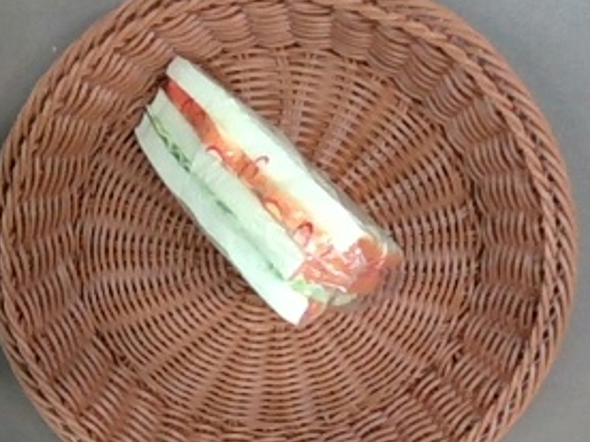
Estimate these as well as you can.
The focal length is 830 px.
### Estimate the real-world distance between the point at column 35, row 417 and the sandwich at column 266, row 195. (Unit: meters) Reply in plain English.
The estimated distance from the sandwich at column 266, row 195 to the point at column 35, row 417 is 0.239 meters.

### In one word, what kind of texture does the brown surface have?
Woven

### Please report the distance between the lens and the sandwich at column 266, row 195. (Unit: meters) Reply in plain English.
From the viewpoint of this photo, the sandwich at column 266, row 195 is 0.354 meters away.

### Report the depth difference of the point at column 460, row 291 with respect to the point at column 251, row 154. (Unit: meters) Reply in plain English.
The front-to-back separation from the point at column 251, row 154 back to the point at column 460, row 291 is 0.094 meters.

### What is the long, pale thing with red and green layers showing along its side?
It looks like a wrapped sandwich.

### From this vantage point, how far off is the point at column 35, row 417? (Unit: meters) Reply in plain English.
By my estimate, the point at column 35, row 417 is 0.490 meters from the camera.

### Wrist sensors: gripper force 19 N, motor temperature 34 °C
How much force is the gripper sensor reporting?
The gripper force reads 19 N.

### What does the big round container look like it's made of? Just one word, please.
Wicker

